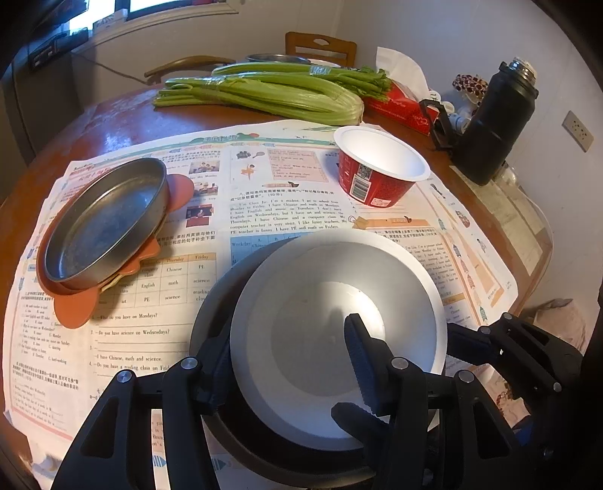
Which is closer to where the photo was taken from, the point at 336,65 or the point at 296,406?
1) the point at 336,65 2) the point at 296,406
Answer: 2
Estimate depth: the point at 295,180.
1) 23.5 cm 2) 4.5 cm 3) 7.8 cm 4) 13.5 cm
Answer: 1
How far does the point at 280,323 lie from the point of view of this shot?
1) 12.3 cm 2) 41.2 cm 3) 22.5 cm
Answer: 1
